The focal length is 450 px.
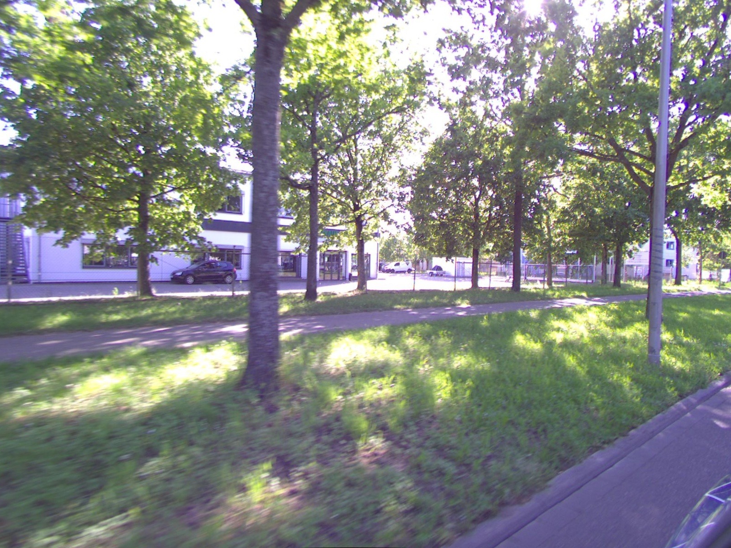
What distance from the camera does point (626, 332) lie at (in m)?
9.38

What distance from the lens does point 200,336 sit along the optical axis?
24.6 ft

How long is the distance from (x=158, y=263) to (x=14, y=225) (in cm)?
414

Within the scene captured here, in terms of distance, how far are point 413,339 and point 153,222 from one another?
1033cm

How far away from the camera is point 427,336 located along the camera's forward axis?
8.24 m

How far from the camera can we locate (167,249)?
45.4 feet

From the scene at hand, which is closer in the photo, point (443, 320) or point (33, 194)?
point (443, 320)

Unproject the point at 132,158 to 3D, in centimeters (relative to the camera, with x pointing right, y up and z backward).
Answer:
(-763, 366, -1465)

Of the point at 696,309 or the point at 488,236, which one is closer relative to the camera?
the point at 696,309

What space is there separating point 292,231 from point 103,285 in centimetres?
1283

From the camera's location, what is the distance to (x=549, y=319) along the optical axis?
35.9 feet

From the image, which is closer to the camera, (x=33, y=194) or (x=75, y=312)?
(x=75, y=312)

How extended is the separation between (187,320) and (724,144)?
1219 cm

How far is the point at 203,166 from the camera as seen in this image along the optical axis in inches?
595

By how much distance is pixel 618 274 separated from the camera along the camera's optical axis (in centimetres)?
3000

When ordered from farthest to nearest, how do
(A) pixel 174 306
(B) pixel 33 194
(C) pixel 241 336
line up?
1. (B) pixel 33 194
2. (A) pixel 174 306
3. (C) pixel 241 336

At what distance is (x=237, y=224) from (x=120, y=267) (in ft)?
27.0

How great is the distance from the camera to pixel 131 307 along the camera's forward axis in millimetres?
10608

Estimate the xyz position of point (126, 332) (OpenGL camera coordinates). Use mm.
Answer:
(-4162, -981, -7810)

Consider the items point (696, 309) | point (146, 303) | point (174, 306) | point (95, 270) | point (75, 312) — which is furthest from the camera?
point (95, 270)

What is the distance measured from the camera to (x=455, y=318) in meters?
10.3

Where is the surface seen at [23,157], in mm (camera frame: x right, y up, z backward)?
(-8878, 2905, -11556)

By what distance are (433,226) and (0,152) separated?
1861 cm
